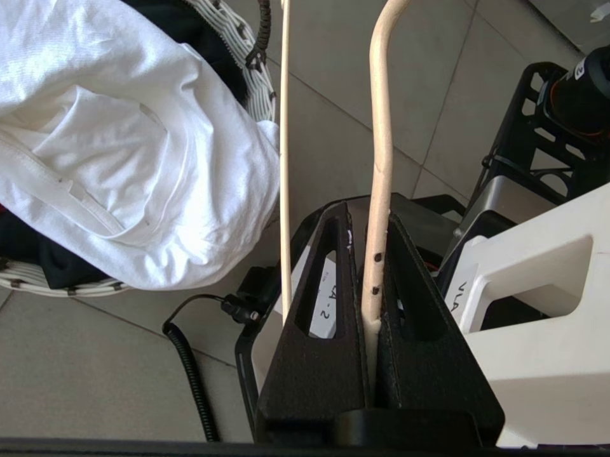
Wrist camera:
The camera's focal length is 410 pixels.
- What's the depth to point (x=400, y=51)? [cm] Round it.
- 107 cm
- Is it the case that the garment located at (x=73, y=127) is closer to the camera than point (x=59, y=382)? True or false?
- True
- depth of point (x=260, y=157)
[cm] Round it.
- 44 cm
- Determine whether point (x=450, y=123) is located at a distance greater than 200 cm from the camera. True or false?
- False
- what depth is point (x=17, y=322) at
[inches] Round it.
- 25 in
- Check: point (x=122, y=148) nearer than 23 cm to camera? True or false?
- False
